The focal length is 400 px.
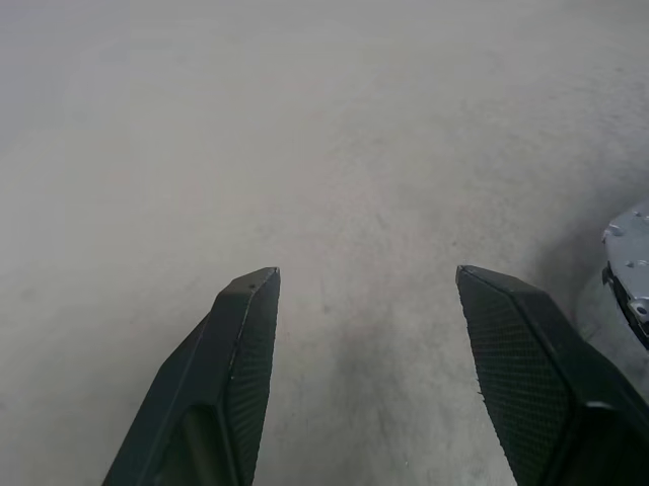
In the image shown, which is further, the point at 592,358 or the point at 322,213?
the point at 322,213

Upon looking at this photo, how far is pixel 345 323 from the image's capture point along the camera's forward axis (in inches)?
6.14

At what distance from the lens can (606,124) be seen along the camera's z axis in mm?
239

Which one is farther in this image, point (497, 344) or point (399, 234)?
point (399, 234)

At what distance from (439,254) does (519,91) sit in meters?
0.159

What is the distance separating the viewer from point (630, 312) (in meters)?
0.122

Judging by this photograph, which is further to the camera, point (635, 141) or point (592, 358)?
point (635, 141)

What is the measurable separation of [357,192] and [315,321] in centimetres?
7.5

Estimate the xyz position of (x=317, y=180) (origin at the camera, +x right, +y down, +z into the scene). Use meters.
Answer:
(-0.004, -0.034, 0.208)

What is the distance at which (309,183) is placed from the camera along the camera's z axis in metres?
0.207

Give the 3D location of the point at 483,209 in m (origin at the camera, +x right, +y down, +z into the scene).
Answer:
(0.077, -0.018, 0.193)

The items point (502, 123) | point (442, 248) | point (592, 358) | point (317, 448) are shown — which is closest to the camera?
point (592, 358)

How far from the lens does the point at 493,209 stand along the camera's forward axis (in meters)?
0.194

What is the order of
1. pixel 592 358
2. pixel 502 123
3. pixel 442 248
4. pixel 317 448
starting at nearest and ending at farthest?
pixel 592 358, pixel 317 448, pixel 442 248, pixel 502 123

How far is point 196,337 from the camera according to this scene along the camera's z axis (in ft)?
0.222

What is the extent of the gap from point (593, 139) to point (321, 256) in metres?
0.179

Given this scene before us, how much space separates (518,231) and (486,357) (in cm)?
11.9

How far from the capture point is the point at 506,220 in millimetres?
190

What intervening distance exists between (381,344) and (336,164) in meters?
0.106

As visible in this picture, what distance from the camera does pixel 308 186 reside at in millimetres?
206

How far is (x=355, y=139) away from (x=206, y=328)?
0.182 m

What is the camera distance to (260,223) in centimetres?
19.0

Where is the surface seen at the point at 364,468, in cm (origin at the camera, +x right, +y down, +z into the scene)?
(1.2, 7.1, 12.5)
